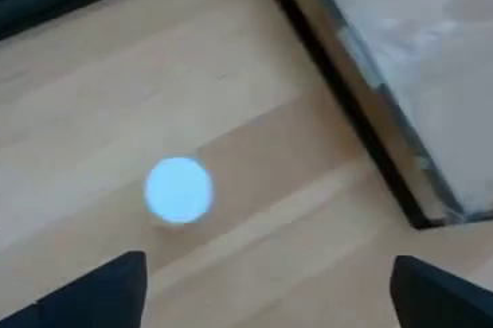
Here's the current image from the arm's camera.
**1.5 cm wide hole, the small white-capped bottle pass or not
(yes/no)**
No.

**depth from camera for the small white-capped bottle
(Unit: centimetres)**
17.2 cm.

